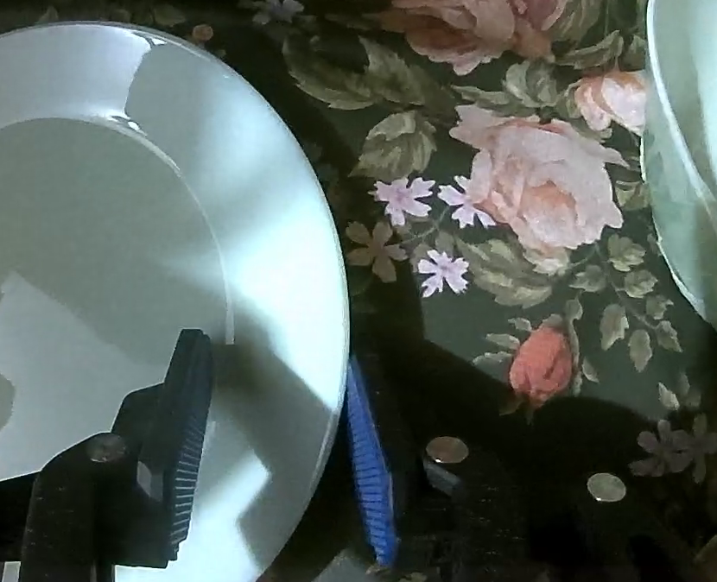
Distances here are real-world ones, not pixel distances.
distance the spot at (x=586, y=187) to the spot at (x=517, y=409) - 7 cm
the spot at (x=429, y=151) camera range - 14 cm
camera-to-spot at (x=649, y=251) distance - 14 cm
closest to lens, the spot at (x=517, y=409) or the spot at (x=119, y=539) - the spot at (x=119, y=539)
